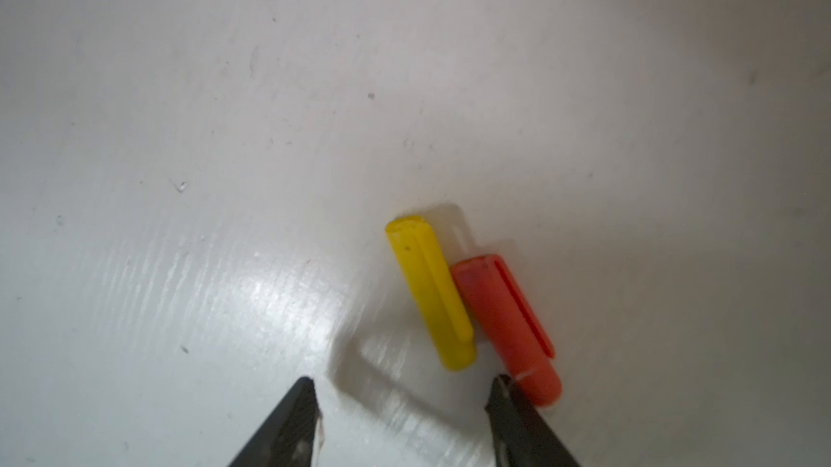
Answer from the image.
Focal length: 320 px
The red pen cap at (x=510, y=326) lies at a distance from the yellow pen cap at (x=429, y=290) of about 2 centimetres.
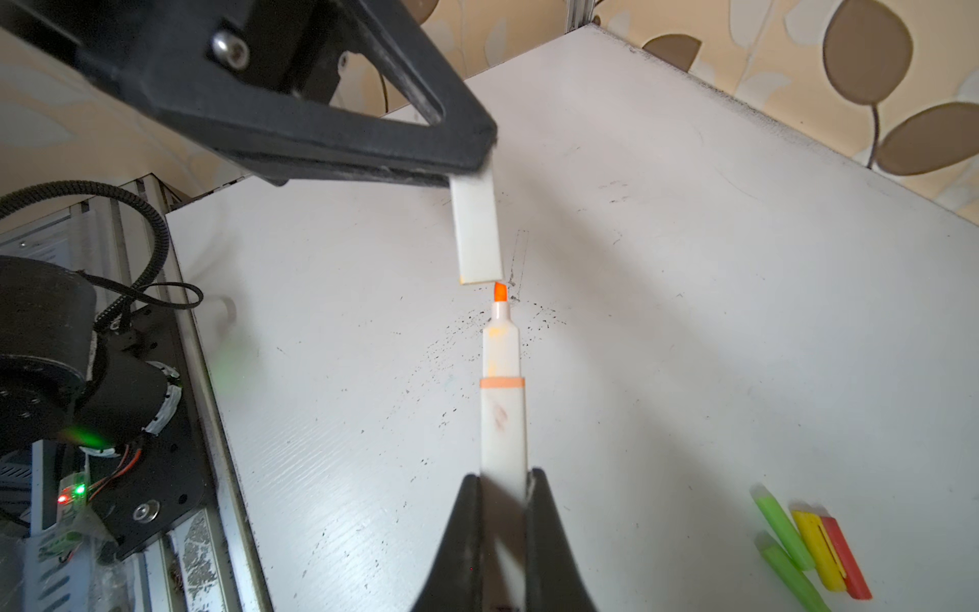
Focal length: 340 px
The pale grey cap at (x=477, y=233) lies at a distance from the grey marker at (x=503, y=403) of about 5 centimetres.
